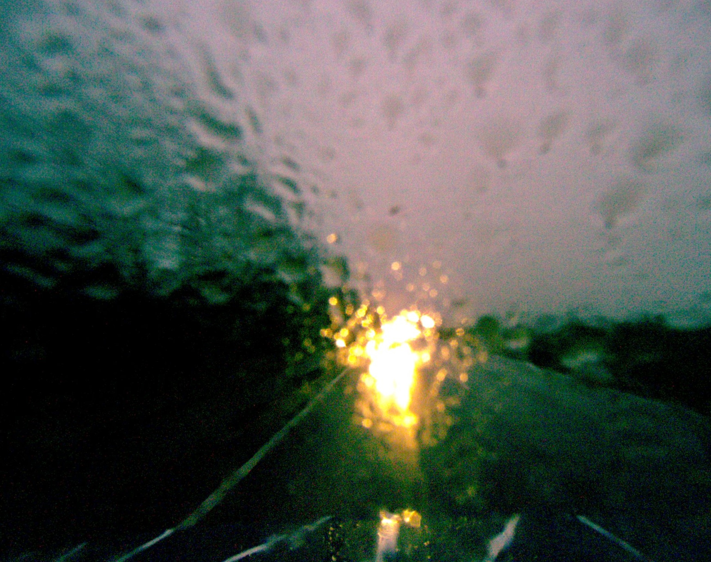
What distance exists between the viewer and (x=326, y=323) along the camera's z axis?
49567mm

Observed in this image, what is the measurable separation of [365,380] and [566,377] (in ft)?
21.4

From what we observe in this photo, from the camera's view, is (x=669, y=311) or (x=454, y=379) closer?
(x=669, y=311)

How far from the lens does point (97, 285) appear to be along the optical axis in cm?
1303

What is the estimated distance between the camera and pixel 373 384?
10103 millimetres

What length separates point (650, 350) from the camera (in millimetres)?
29579

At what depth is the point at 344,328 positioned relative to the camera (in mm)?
56155

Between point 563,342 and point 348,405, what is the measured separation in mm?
44130

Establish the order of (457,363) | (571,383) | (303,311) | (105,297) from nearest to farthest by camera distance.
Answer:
(571,383)
(105,297)
(457,363)
(303,311)

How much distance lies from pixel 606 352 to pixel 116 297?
110 ft

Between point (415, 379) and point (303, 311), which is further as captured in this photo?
point (303, 311)

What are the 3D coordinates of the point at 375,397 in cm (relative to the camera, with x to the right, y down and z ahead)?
(46, 269, 830)

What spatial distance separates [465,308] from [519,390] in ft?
24.4

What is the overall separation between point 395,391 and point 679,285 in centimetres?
743

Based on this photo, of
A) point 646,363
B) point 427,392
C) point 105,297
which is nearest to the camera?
point 427,392

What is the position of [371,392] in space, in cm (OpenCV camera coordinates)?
(40, 276, 896)

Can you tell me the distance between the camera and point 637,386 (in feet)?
29.2

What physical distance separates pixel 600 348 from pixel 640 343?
918 cm

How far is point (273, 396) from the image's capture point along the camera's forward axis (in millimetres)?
10214

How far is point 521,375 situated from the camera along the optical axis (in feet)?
37.7

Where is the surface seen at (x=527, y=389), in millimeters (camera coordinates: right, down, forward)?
(4362, 2720, 8719)

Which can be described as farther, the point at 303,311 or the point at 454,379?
the point at 303,311

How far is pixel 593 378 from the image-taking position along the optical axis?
34.4 ft
